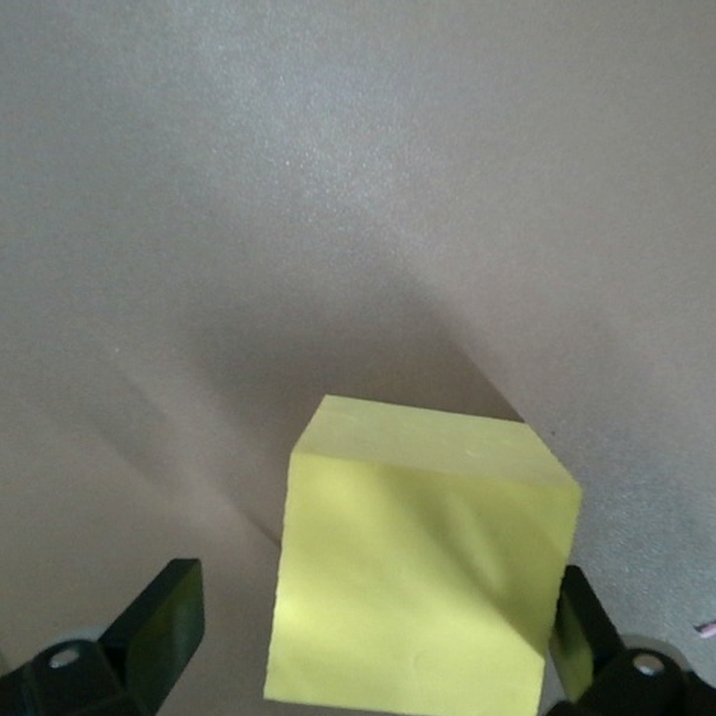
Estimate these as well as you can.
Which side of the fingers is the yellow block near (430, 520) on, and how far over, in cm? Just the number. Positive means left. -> -1.4
